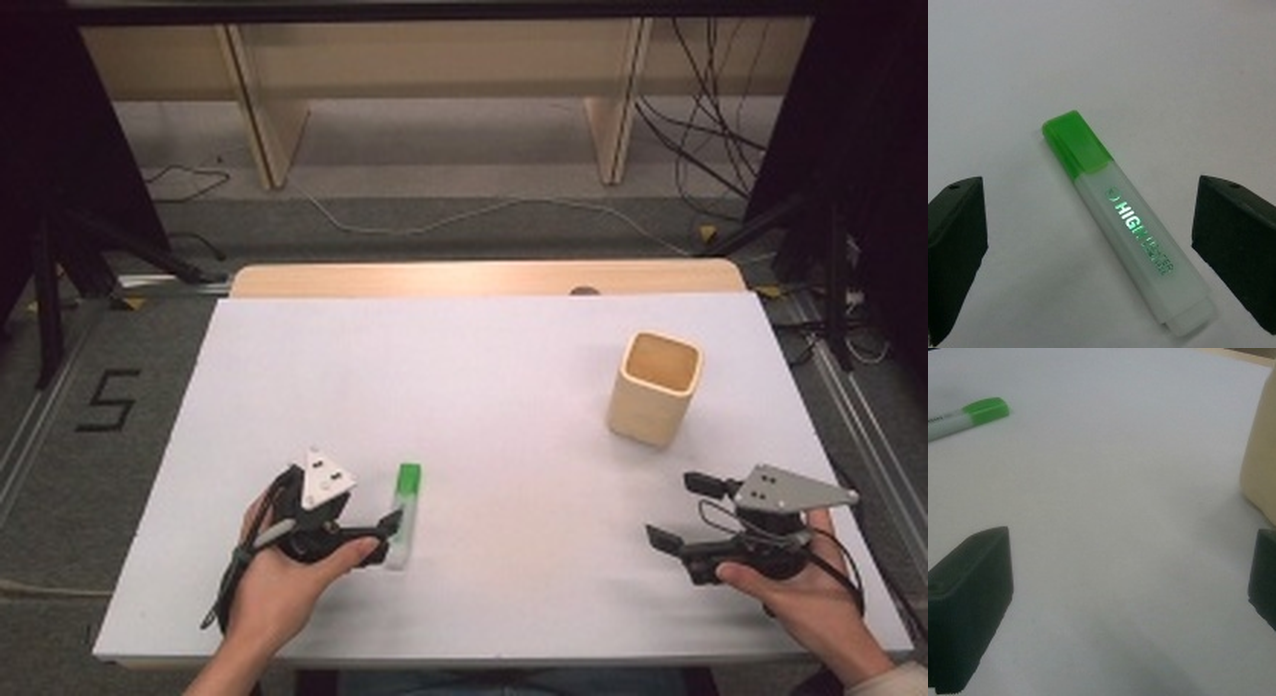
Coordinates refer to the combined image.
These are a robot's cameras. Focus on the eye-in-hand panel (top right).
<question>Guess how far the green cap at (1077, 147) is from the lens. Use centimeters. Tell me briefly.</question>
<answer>That's 17.5 centimeters.</answer>
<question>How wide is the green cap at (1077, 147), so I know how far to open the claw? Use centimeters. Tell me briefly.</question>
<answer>It's about 2.4 centimeters across.</answer>
